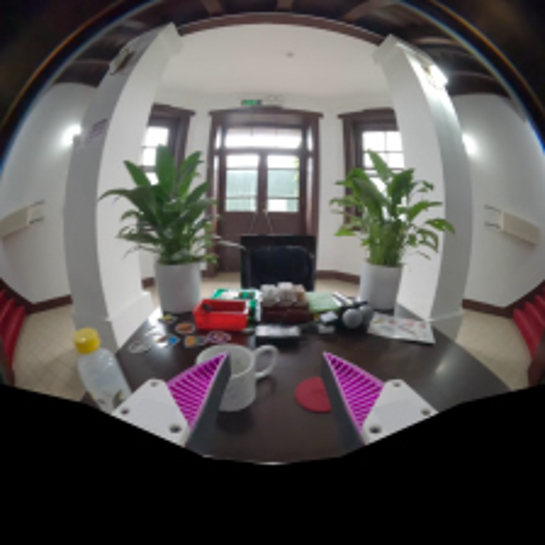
Is distance camera to the dark round table at <293, 419> smaller than 0.2 m? Reply YES or NO.
NO
For point <232, 256> and point <271, 281>, whose distance to the camera is larger?
point <232, 256>
More than 2 m between the camera and the dark wooden door? Reply YES or NO.
YES
What's the depth to point <178, 295>? Use m. Digits only.
0.611
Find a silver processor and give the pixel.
no silver processor visible
